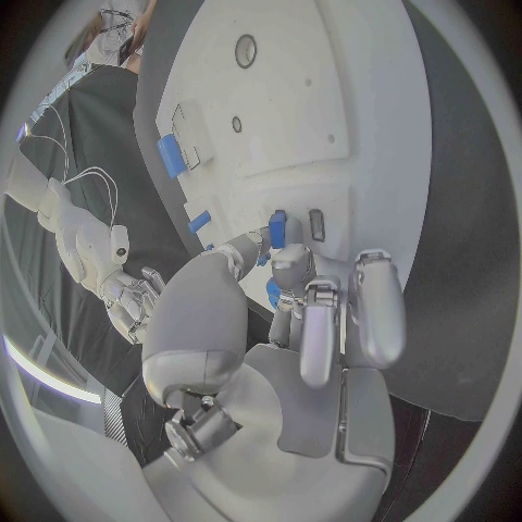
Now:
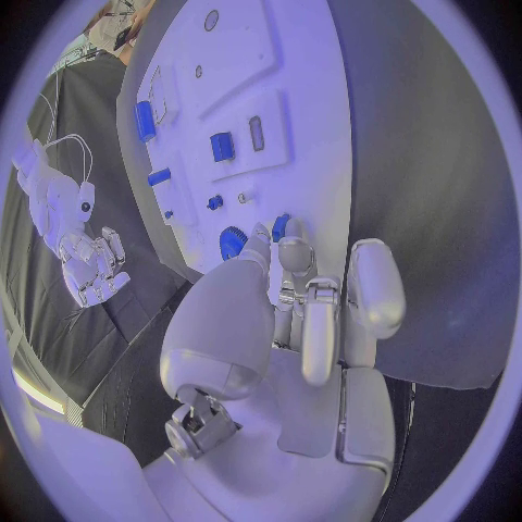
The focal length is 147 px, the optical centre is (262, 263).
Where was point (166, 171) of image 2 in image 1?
[206, 214]
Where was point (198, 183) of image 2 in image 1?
[242, 231]
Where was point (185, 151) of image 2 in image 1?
[225, 198]
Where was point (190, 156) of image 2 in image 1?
[232, 205]
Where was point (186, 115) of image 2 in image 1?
[223, 164]
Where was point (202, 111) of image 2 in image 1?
[246, 172]
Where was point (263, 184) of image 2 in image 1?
[316, 259]
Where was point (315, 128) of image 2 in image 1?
[378, 235]
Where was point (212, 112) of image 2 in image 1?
[257, 174]
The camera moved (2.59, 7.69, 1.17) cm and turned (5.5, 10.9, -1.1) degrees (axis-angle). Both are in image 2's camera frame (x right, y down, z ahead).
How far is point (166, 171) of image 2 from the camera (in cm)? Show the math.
Same point in image 1: (206, 214)
Lens distortion: too large to triangulate
Estimated depth: about 19.5 cm
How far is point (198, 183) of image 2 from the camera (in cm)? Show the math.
Same point in image 1: (242, 231)
Lens distortion: too large to triangulate
Estimated depth: about 19.4 cm
